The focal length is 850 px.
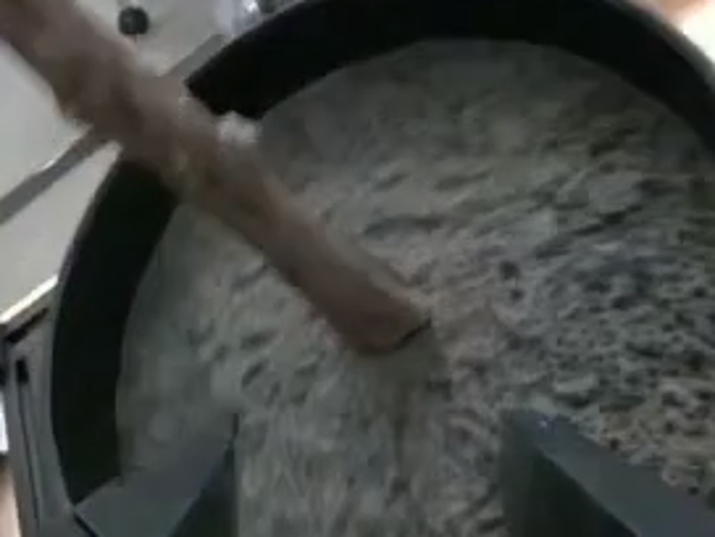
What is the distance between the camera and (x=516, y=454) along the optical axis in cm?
9.8

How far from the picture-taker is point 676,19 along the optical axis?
0.804 ft

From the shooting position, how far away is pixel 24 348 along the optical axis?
11.27 inches

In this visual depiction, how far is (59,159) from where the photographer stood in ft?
6.546

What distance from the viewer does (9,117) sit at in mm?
2191

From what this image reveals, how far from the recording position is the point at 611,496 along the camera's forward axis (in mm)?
79

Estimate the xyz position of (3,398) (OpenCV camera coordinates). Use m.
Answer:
(-0.120, 0.044, 0.280)

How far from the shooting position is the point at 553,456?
0.288 ft

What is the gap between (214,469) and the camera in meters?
0.085

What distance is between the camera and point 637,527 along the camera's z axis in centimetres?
7.2
